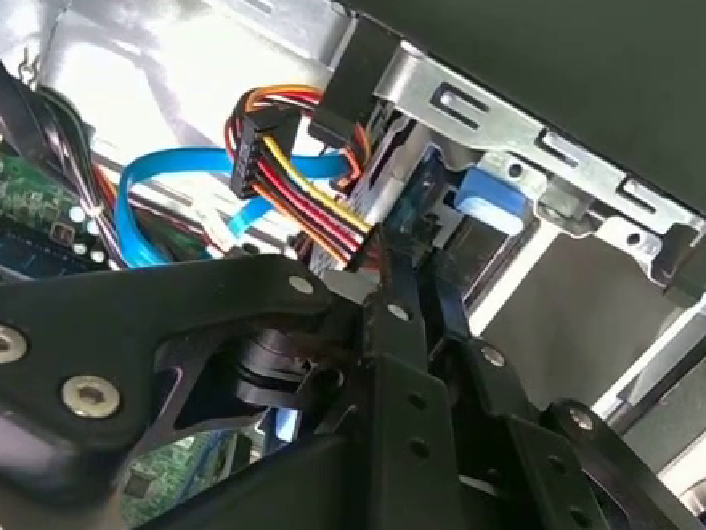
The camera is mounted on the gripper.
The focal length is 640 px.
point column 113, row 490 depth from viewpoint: 2.9 inches
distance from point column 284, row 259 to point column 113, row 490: 2.2 inches
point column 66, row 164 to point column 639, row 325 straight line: 8.0 inches
